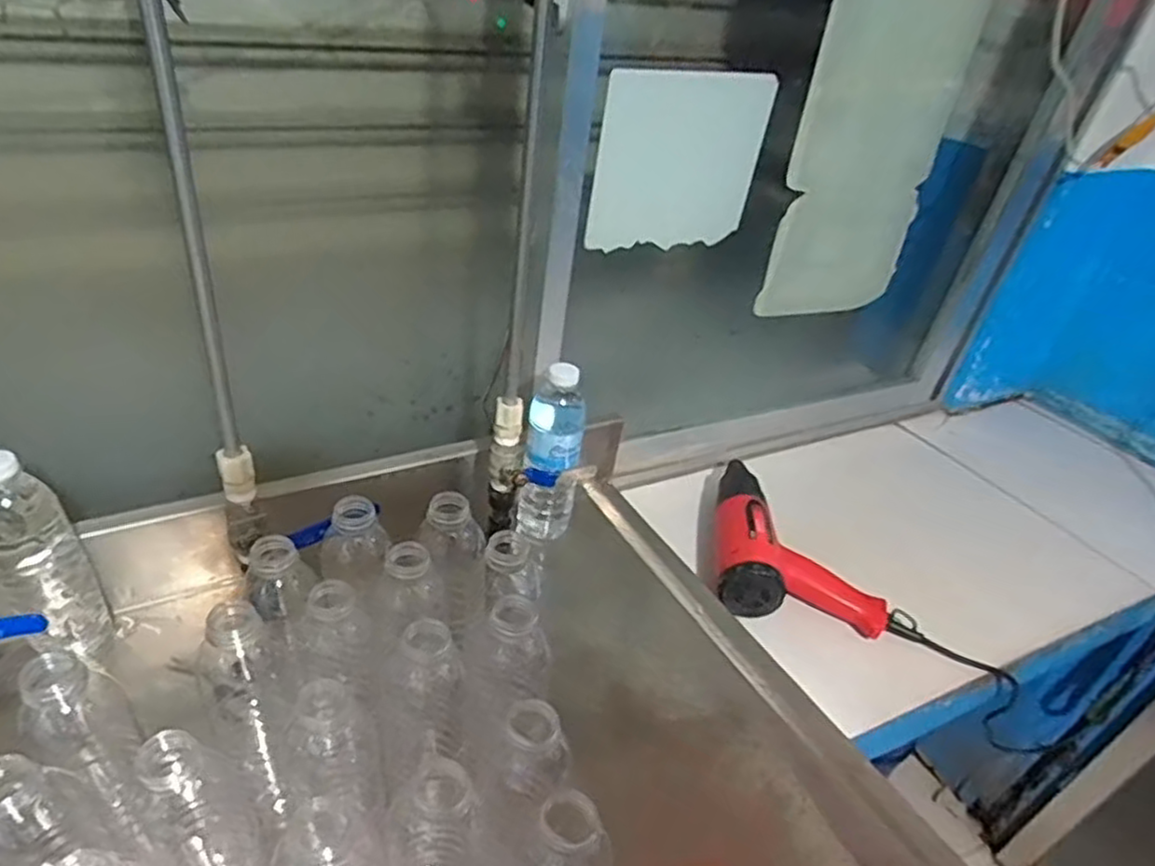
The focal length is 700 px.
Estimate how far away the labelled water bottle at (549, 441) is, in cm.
77.6
